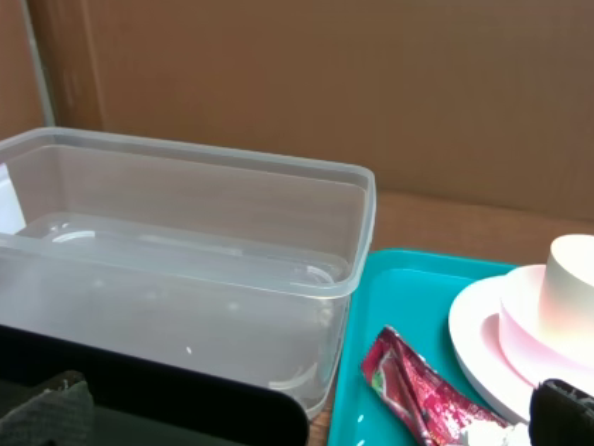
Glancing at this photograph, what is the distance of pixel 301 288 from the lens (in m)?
0.236

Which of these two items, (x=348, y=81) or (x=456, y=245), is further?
(x=348, y=81)

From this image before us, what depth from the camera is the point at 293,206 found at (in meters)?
0.404

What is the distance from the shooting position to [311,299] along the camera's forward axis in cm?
23.4

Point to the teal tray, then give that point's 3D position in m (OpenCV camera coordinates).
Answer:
[348, 404], at (0.033, 0.116, 0.289)

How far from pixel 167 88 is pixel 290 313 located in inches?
19.41

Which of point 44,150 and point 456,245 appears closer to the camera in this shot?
point 44,150

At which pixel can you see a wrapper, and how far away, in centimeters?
(417, 390), 27.3 centimeters

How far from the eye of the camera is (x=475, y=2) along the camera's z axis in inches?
19.45

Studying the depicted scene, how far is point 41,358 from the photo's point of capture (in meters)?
0.283

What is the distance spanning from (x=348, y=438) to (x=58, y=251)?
20.5 centimetres

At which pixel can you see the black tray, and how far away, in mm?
(143, 404), 276 mm

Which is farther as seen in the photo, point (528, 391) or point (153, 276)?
point (528, 391)

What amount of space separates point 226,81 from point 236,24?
0.236 ft

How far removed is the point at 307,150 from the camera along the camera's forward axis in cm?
62.9

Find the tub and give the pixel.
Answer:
(143, 248)

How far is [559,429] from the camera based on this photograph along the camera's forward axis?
0.271 feet

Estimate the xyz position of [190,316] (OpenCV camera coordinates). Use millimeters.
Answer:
(-63, 55, 272)

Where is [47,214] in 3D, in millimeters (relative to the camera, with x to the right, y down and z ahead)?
(-236, -8, 442)

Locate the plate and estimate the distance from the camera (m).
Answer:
(482,333), 0.351 m

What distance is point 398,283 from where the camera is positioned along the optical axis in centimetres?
42.0

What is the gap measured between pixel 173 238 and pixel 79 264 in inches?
7.04
